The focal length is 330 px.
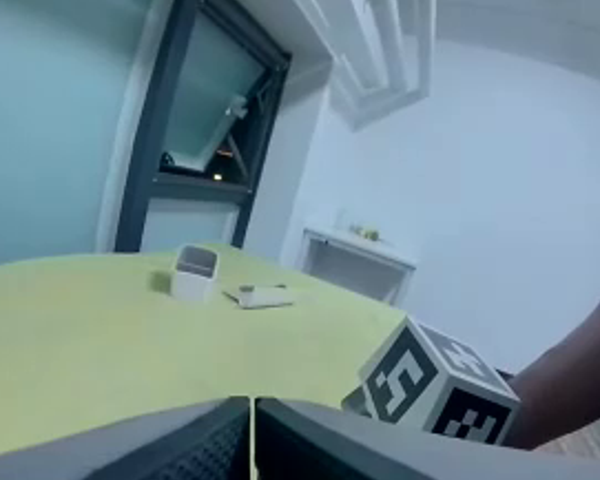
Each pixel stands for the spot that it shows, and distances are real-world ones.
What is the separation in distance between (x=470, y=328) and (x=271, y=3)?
8.541 feet

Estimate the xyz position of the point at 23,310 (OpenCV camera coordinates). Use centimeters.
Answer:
(-43.2, 11.6, 41.5)

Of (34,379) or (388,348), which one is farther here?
(34,379)

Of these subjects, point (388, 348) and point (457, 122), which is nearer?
point (388, 348)

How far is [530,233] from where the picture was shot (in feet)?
7.784

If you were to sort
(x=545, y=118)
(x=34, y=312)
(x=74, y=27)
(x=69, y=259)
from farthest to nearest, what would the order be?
(x=545, y=118), (x=74, y=27), (x=69, y=259), (x=34, y=312)

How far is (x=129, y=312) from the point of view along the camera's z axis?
54.6 cm

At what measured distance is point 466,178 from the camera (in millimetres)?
2499

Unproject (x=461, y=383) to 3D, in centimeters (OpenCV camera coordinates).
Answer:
(8.6, 7.5, 16.3)

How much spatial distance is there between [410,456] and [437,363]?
0.388 feet

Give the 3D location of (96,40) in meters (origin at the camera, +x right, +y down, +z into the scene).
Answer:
(-0.628, -0.643, 0.845)

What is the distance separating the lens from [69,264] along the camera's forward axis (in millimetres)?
641

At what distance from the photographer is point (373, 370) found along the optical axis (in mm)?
228

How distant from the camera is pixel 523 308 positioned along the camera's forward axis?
241.3 centimetres

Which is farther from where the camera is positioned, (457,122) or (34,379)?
(457,122)

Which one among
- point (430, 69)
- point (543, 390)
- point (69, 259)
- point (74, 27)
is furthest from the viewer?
point (430, 69)

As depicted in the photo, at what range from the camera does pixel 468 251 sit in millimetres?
2529

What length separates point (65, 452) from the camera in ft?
0.188

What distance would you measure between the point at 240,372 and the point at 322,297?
1.706 feet

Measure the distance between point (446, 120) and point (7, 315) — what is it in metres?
2.865

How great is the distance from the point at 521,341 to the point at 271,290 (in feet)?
8.391

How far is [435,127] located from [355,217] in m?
0.970

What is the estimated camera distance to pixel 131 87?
1.036 m
